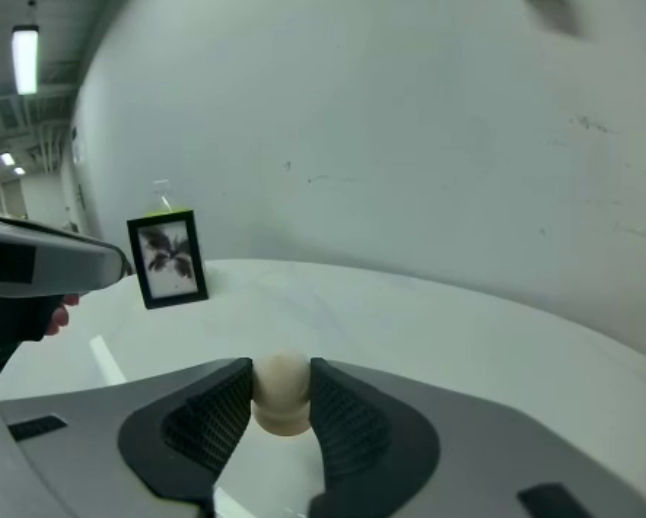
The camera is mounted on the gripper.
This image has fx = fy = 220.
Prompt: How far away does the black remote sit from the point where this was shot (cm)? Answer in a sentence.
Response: No black remote in view, so I can't say.

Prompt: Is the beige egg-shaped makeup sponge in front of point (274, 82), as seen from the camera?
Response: Yes

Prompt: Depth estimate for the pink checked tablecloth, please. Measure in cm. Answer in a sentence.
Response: I can't tell, because I don't see any pink checked tablecloth.

